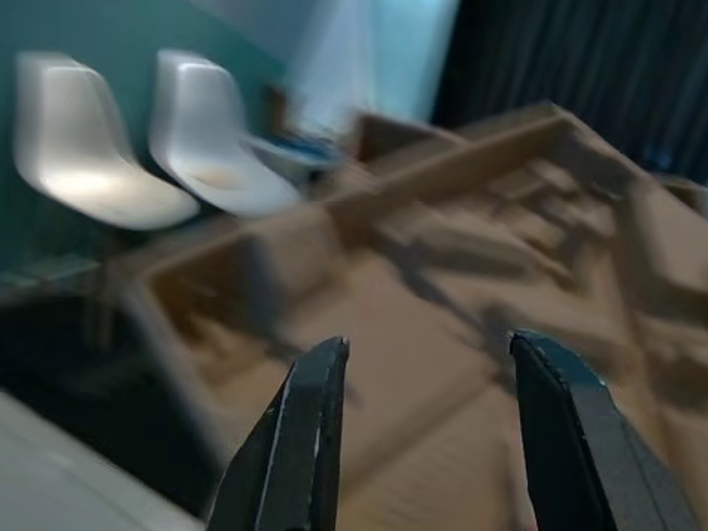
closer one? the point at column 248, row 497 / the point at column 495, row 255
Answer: Going with the point at column 248, row 497.
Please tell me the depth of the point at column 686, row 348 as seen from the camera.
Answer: Somewhere near 28.1 cm.
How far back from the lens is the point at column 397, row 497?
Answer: It's about 22.4 cm away.
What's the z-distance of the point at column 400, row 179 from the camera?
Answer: The point at column 400, row 179 sits about 31.8 cm away.
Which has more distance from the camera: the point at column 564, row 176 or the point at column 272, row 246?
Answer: The point at column 564, row 176 is the farther one.
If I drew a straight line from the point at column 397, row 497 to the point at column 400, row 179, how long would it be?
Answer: That's roughly 16.1 cm.
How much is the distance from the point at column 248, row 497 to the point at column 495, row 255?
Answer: It's about 24.8 cm.
